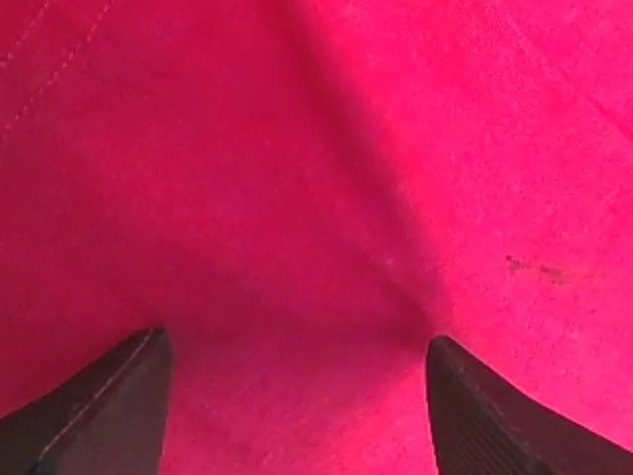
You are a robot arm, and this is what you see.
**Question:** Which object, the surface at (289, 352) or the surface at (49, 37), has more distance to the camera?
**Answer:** the surface at (289, 352)

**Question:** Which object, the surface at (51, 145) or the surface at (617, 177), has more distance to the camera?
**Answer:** the surface at (617, 177)

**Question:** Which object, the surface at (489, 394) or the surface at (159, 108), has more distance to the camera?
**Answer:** the surface at (159, 108)

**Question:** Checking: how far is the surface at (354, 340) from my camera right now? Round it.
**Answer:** 0.16 m

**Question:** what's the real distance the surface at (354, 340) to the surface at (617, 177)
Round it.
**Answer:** 0.06 m

